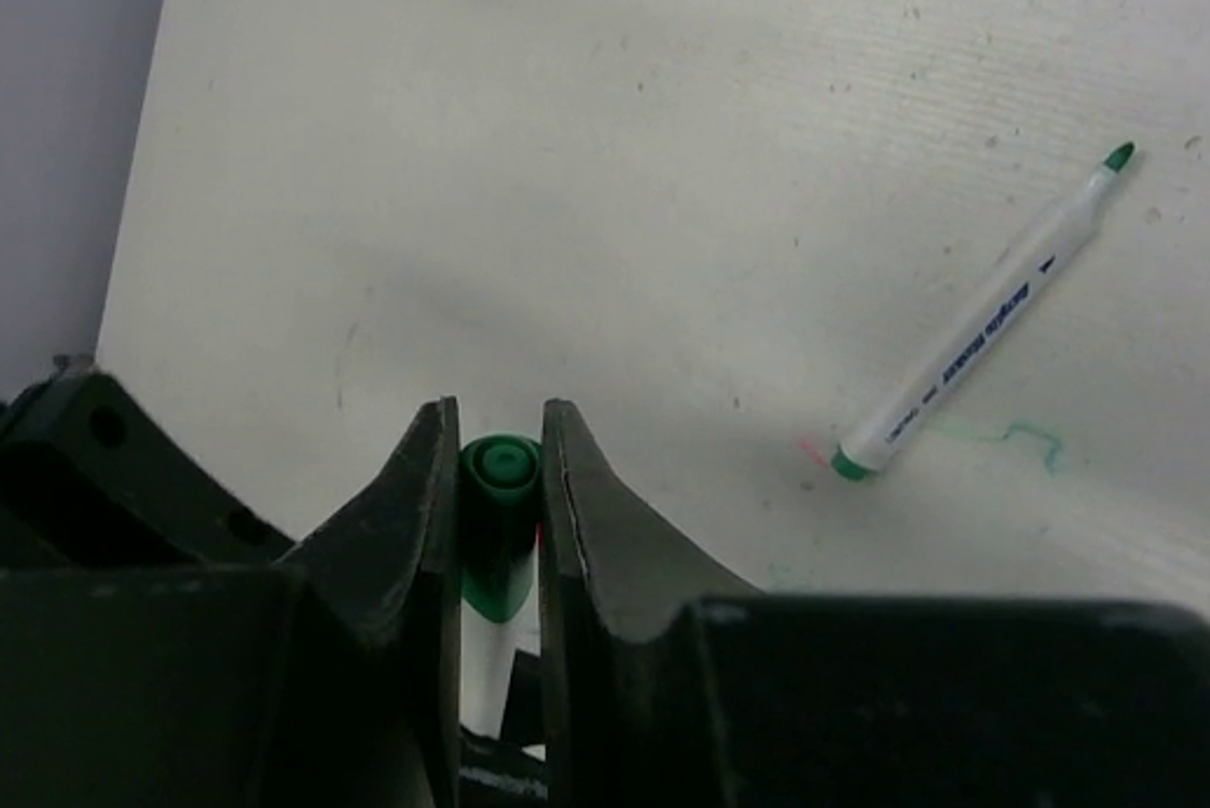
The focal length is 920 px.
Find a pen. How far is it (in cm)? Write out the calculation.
Position in the image: (1049, 240)
Edges: (840, 473), (1134, 149)
Span in pixels = √((1134 - 840)² + (473 - 149)²) = 438 px
Physical span ≈ 11.0 cm
Distance = focal length · physical span / span in pixels = 920 · 11.0 / 438 = 23.1 cm
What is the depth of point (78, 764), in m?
0.030
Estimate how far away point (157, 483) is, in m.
0.169
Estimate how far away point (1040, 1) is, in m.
0.238
